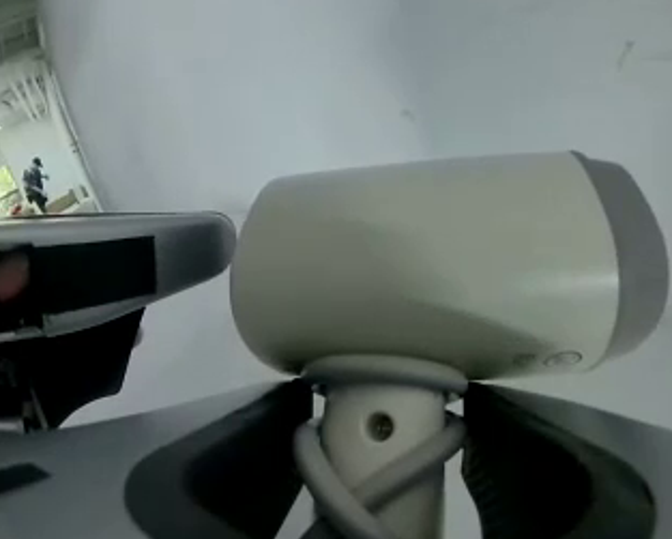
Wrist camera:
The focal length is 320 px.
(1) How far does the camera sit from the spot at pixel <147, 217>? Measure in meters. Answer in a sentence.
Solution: Along the camera's viewing axis, the spot at pixel <147, 217> is 0.105 meters out.
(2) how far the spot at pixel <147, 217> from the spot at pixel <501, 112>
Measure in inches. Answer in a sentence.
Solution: The actual distance between the spot at pixel <147, 217> and the spot at pixel <501, 112> is close to 8.0 inches.
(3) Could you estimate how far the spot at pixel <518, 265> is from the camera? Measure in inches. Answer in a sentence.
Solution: From the lens, the spot at pixel <518, 265> is about 2.4 inches away.
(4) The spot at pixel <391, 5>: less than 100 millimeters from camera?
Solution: no
